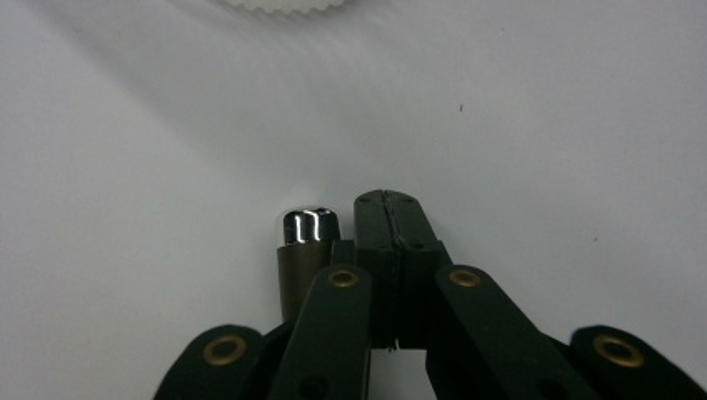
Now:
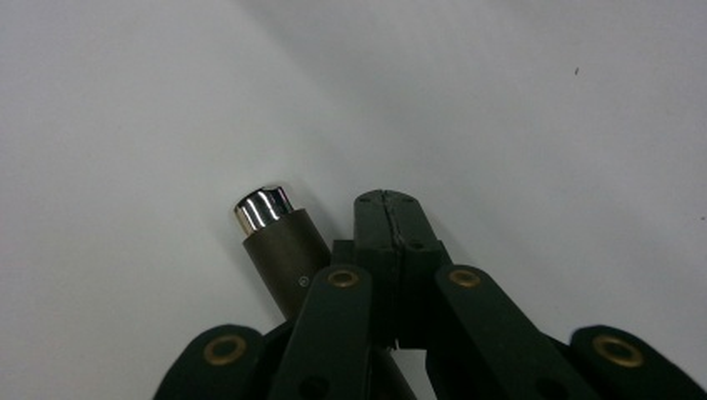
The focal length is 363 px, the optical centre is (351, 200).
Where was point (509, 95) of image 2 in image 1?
[397, 139]
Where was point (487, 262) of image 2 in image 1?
hidden
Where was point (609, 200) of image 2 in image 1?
[506, 233]
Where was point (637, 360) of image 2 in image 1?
on the gripper
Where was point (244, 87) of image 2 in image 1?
[118, 161]
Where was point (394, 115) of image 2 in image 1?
[280, 173]
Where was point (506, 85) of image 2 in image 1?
[393, 129]
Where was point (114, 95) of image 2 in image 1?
out of view
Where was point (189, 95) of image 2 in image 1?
[56, 176]
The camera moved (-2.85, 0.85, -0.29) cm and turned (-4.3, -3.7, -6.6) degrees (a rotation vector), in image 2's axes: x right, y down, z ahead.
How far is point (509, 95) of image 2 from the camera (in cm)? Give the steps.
Same point in image 1: (397, 139)
Lens distortion: small
With the camera's turn undone = (397, 139) rotated by (4.3, 3.7, 6.6) degrees = (430, 117)
Parallax in x = 430 - 509 = -79 px
Pixels from centre = 430 - 351 = 79 px
Depth = (focal length × move right - pixels from centre × move ahead) / parallax = (363 × (-2.85) - 79 × (-0.29)) / (-79) = (-1034.55 - (-22.91)) / (-79) = -1011.64 / (-79) = 12.8 cm
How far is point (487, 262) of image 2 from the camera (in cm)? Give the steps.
Same point in image 1: hidden, so can't triangulate
Depth by eye ≈ 11.5 cm
